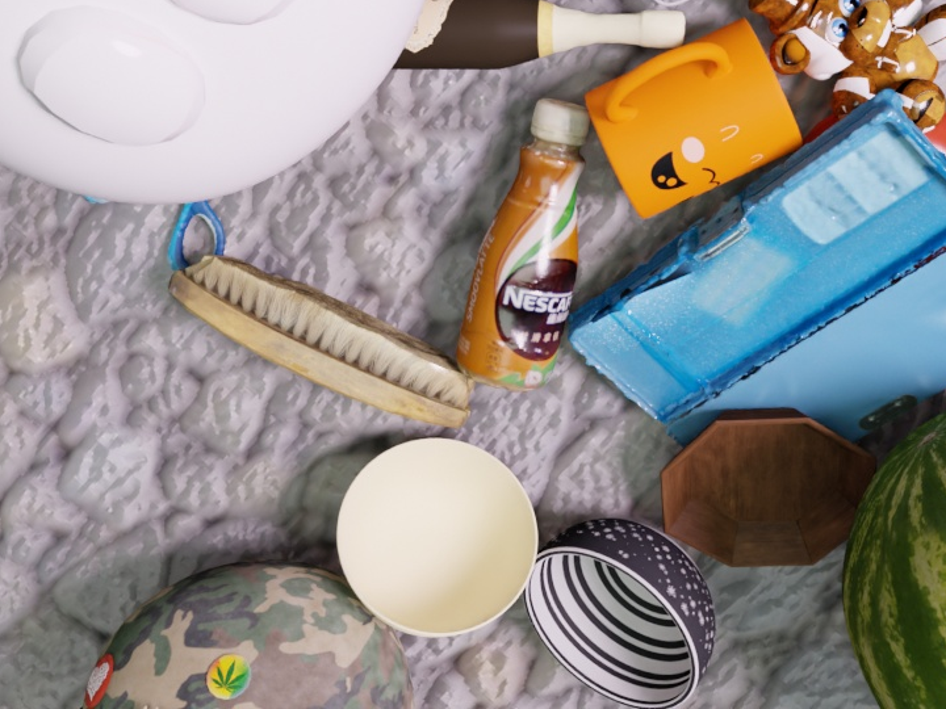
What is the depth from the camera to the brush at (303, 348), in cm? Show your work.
Edge pixels: (172, 274), (469, 411)
True span across the line of sight ≈ 19.6 cm
Apparent span = √((469 - 172)² + (411 - 274)²) = 327 px
Focal length ≈ 1210 px
Depth = focal length × true span / apparent span = 1210 × 19.6 / 327 = 72.5 cm
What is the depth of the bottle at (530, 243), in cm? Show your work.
Edge pixels: (569, 102), (498, 386)
True span across the line of sight ≈ 17.0 cm
Apparent span = √((569 - 498)² + (386 - 102)²) = 293 px
Depth = focal length × true span / apparent span = 1210 × 17.0 / 293 = 70.2 cm
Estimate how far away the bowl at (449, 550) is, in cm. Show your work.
Edge pixels: (336, 538), (538, 538)
True span across the line of sight ≈ 12.3 cm
Apparent span = 538 - 336 = 202 px
Depth = focal length × true span / apparent span = 1210 × 12.3 / 202 = 73.7 cm
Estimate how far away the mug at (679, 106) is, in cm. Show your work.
Edge pixels: (607, 157), (778, 79)
True span across the line of sight ≈ 10.1 cm
Apparent span = √((778 - 607)² + (157 - 79)²) = 188 px
Depth = focal length × true span / apparent span = 1210 × 10.1 / 188 = 65.0 cm
